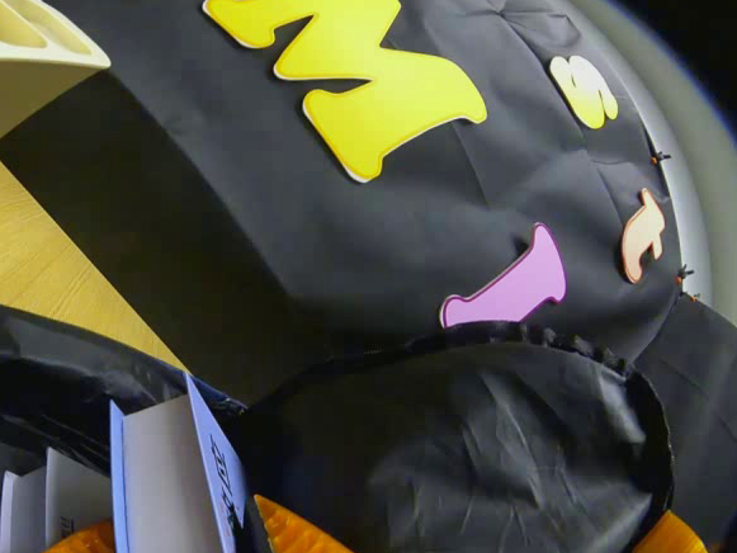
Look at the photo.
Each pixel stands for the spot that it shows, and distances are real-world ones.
distance from the spot at pixel column 388, row 263 to the spot at pixel column 31, row 213 is roughly 43.5 cm
Comparing the spot at pixel column 326, row 66 and the spot at pixel column 31, row 213, the more distant object is the spot at pixel column 326, row 66.
From the viewpoint of this photo, the spot at pixel column 207, row 103 is 40.6 cm away.
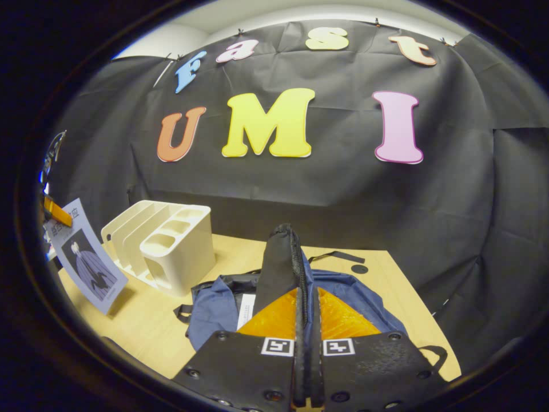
distance from the spot at pixel column 397, row 299 to the spot at pixel column 324, row 205 is roughly 40.2 cm
Comparing the spot at pixel column 283, row 350 and the spot at pixel column 178, row 128, the more distant object is the spot at pixel column 178, row 128.
From the viewpoint of this photo, the spot at pixel column 453, row 232 is 44.3 cm away.
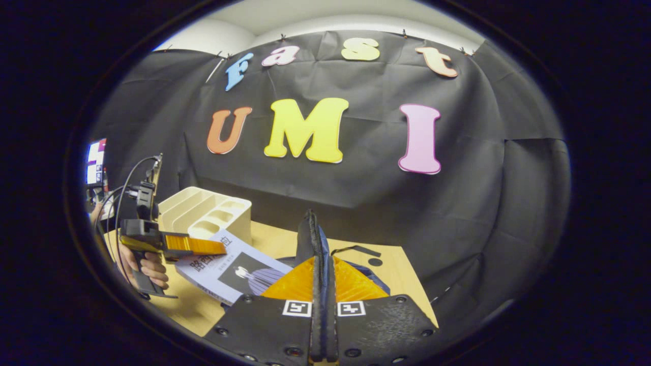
distance from the spot at pixel column 297, row 85 to the spot at pixel column 333, row 117 is roughly 28.6 cm
Comparing the spot at pixel column 297, row 85 and the spot at pixel column 439, row 114, the more distant object is the spot at pixel column 297, row 85.
From the viewpoint of this photo, the spot at pixel column 386, row 213 is 61.5 cm away.
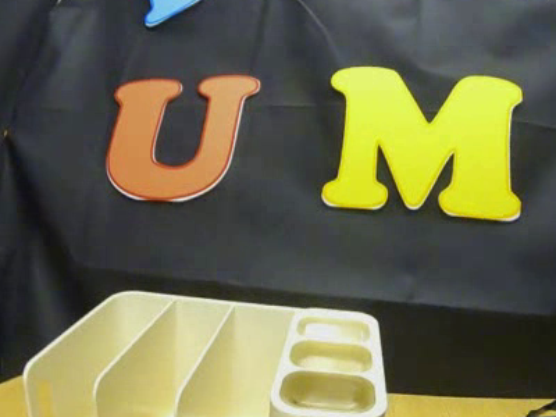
distance from the spot at pixel column 362, row 170 to the spot at pixel column 109, row 120 is roughly 51.6 cm
Comparing the spot at pixel column 442, row 375 and the spot at pixel column 39, row 199, the more distant object is the spot at pixel column 39, row 199.
From the viewpoint of this photo, the spot at pixel column 362, row 170 is 73.7 cm away.
